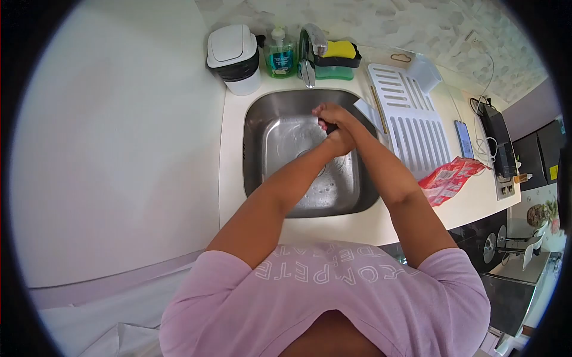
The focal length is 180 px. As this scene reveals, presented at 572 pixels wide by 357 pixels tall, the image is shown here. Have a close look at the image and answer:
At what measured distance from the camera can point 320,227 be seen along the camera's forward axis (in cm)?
43.7

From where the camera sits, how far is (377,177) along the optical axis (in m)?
0.321

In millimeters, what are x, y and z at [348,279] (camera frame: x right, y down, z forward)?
(68, 107, 190)

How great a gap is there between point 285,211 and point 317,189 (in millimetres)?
367

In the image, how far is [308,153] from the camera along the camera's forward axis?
1.236ft

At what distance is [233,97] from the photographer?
0.501m

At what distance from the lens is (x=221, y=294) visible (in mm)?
148

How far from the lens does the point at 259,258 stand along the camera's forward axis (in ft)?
0.714

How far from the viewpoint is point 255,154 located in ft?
2.123

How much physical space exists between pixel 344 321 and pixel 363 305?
0.096 feet

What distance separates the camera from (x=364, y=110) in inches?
18.43

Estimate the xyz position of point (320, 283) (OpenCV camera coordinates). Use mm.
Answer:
(34, 109, 188)

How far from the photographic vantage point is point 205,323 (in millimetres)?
116

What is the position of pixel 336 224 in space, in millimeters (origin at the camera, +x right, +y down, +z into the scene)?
(111, 88, 437)
